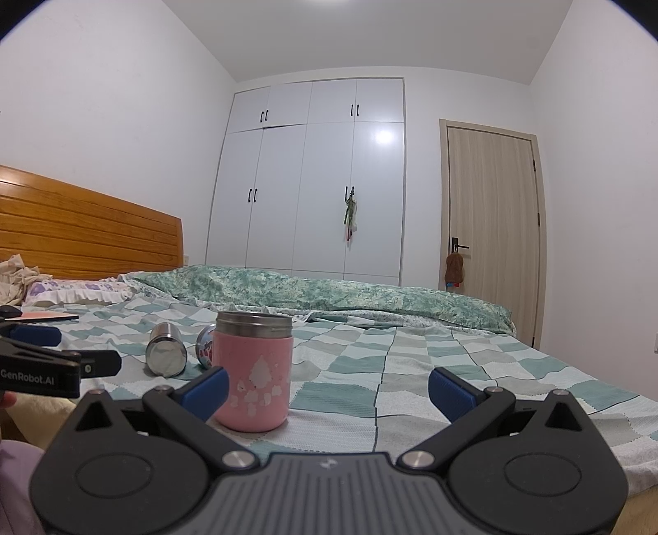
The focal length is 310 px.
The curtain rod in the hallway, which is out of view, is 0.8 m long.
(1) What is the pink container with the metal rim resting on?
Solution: the checkered bed cover
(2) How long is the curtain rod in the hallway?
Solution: The curtain rod in the hallway is 0.8 m long.
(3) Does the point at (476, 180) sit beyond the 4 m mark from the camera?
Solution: No.
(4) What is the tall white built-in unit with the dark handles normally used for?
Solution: storing clothes and belongings
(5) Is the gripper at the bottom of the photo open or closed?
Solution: The gripper is open.
